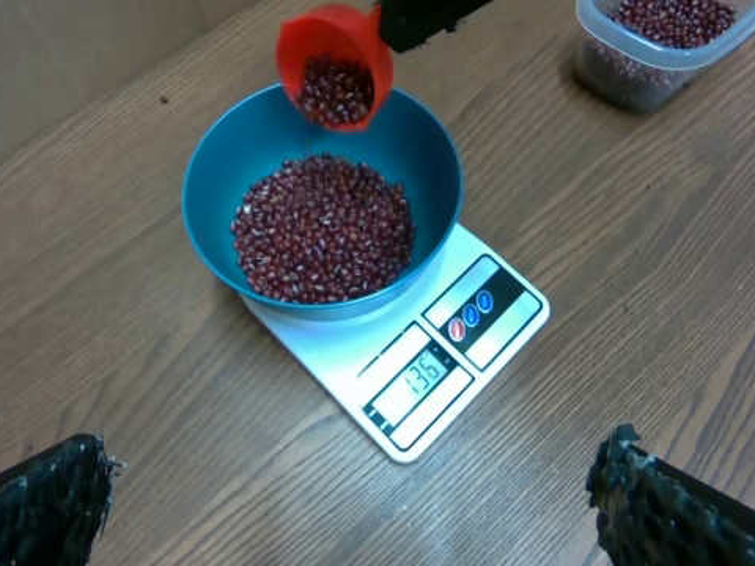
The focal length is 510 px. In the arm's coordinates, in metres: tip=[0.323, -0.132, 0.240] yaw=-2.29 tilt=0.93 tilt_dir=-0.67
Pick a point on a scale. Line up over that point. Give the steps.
Scale: at (482, 340)
Where the gripper would land: (381, 519)
Offset right in the picture ≈ 0.069 m
Offset up in the picture ≈ 0.110 m
Picture right, in the arm's axes = (cos(yaw), sin(yaw)) = (cos(-2.29), sin(-2.29)) = (-0.659, -0.752)
Picture up, in the arm's axes = (-sin(yaw), cos(yaw)) = (0.752, -0.659)
Move = offset right · picture right + offset up · picture up = 0.069 · (-0.659, -0.752) + 0.110 · (0.752, -0.659) = (0.037, -0.124) m
New position = tip + move = (0.323, -0.132) + (0.037, -0.124) = (0.360, -0.256) m
Length of the move = √(0.037² + (-0.124)²) = 0.129 m
Lined up before the move (within 0.02 m)? 0.129 ≥ 0.02, so no
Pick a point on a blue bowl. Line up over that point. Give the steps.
Blue bowl: at (205, 187)
Where the gripper would land: (381, 519)
Offset right in the picture ≈ -0.107 m
Offset up in the picture ≈ 0.188 m
Picture right, in the arm's axes = (cos(yaw), sin(yaw)) = (cos(-2.29), sin(-2.29)) = (-0.659, -0.752)
Picture up, in the arm's axes = (-sin(yaw), cos(yaw)) = (0.752, -0.659)
Move = offset right · picture right + offset up · picture up = -0.107 · (-0.659, -0.752) + 0.188 · (0.752, -0.659) = (0.212, -0.043) m
New position = tip + move = (0.323, -0.132) + (0.212, -0.043) = (0.535, -0.175) m
Length of the move = √(0.212² + (-0.043)²) = 0.216 m
Lined up before the move (within 0.02 m)? 0.216 ≥ 0.02, so no
